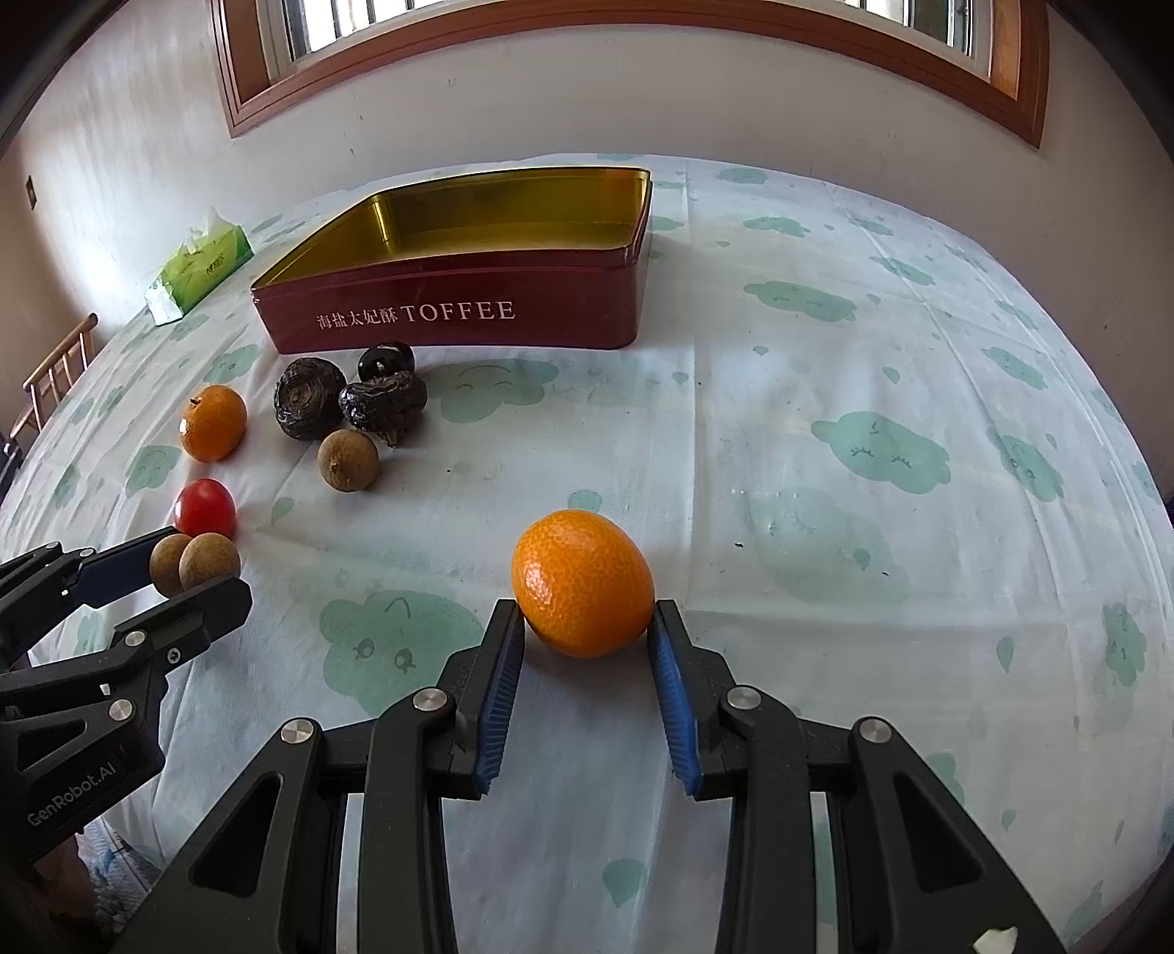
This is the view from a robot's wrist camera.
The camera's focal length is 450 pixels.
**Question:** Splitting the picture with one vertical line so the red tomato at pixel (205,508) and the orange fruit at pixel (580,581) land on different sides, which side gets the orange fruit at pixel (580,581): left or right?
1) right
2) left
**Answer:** 1)

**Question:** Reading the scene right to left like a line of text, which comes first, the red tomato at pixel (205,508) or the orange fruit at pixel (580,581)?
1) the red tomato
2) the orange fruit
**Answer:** 2)

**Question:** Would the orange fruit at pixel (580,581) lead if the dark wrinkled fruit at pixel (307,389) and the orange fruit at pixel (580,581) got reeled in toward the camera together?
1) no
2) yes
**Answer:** 2)

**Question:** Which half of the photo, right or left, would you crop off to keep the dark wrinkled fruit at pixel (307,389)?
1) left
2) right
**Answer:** 2)

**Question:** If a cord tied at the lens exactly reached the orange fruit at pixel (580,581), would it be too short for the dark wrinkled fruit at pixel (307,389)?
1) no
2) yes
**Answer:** 2)

